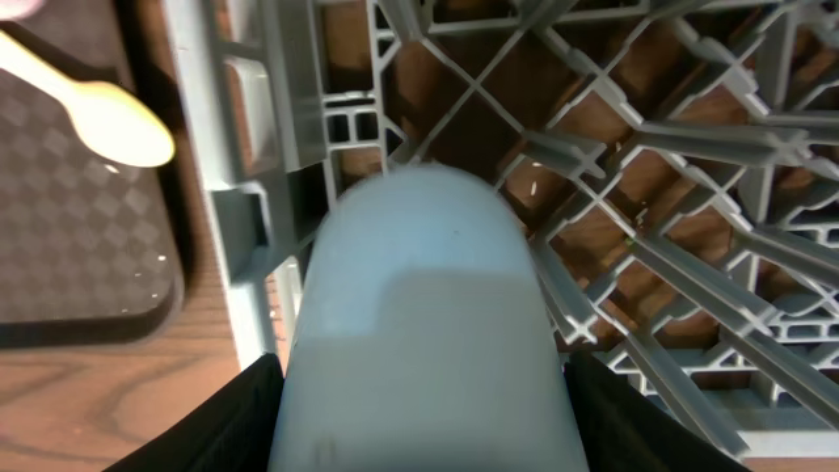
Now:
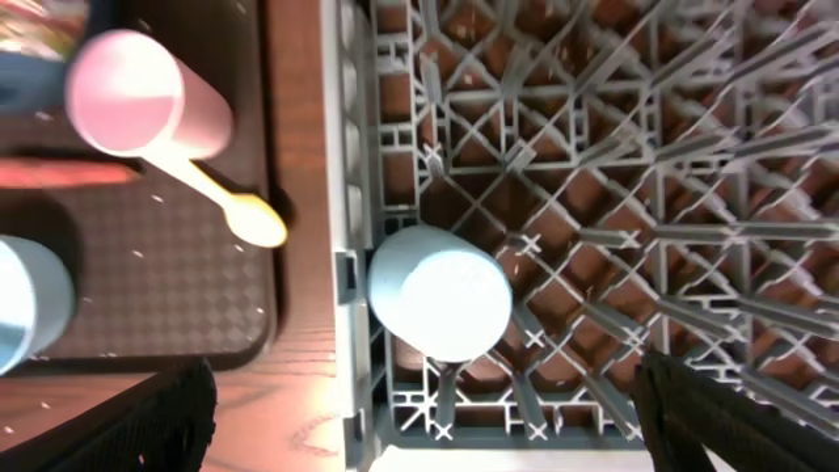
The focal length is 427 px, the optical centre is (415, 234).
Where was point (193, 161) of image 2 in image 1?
[1, 26]
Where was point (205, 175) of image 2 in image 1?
[23, 49]
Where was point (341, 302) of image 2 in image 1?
[236, 279]
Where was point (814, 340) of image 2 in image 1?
out of view
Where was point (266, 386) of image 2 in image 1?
[188, 353]
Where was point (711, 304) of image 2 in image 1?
[828, 236]
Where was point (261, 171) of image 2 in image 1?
[115, 38]
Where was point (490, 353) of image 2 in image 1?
hidden
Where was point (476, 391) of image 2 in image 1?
hidden
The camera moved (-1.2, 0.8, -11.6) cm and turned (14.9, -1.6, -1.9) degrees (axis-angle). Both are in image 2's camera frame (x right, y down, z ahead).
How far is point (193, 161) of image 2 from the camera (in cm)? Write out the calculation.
Same point in image 1: (1, 26)
Lens distortion: small
With the camera's turn undone = (1, 26) rotated by (-14.9, 1.6, 1.9) degrees = (62, 142)
Parallax in x = 62 - 193 = -131 px
Pixels from centre = 62 - 415 = -353 px
Depth = (focal length · move right - pixels from centre · move ahead) / parallax = (427 · (-1.2) - (-353) · (-11.6)) / (-131) = (-512.4 - 4094.8) / (-131) = -4607.2 / (-131) = 35.2 cm
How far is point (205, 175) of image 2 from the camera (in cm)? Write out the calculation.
Same point in image 1: (23, 49)
Lens distortion: small
With the camera's turn undone = (23, 49) rotated by (-14.9, 1.6, 1.9) degrees = (76, 162)
Parallax in x = 76 - 205 = -129 px
Pixels from centre = 76 - 415 = -339 px
Depth = (focal length · move right - pixels from centre · move ahead) / parallax = (427 · (-1.2) - (-339) · (-11.6)) / (-129) = (-512.4 - 3932.4) / (-129) = -4444.8 / (-129) = 34.5 cm
